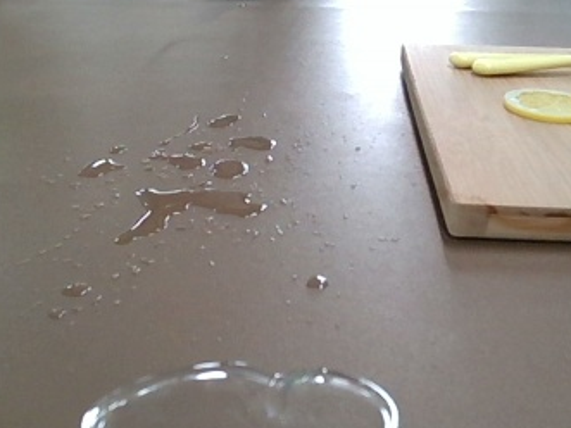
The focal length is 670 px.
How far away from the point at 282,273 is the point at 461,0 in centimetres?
74.3

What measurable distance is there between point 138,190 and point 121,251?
0.208 feet

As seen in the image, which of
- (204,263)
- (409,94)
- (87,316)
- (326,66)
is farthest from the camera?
(326,66)

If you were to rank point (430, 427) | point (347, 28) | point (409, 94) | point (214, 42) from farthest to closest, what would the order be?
1. point (347, 28)
2. point (214, 42)
3. point (409, 94)
4. point (430, 427)

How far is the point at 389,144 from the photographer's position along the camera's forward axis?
1.328 feet

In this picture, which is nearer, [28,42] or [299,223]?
[299,223]

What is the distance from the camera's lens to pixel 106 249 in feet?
0.954

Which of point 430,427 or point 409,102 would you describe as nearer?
point 430,427

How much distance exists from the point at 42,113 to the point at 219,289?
26.8 centimetres

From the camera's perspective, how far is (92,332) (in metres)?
0.237

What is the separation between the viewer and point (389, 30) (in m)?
0.716

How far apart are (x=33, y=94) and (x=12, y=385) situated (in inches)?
13.64

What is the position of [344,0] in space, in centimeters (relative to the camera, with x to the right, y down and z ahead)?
(8.0, -28.7, 90.1)

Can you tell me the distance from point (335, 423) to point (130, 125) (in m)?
0.306

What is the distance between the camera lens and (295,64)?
0.583m

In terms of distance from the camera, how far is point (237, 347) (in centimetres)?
22.7

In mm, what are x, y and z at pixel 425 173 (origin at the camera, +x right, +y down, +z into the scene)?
(76, -22, 362)

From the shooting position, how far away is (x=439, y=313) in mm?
242

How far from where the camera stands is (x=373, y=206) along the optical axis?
0.326 meters

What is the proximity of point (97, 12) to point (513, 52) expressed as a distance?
51.1 centimetres

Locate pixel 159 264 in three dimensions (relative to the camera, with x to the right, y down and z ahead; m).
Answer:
(-0.052, 0.021, 0.278)

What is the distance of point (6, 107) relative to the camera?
0.479 meters

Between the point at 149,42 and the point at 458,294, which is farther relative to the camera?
the point at 149,42
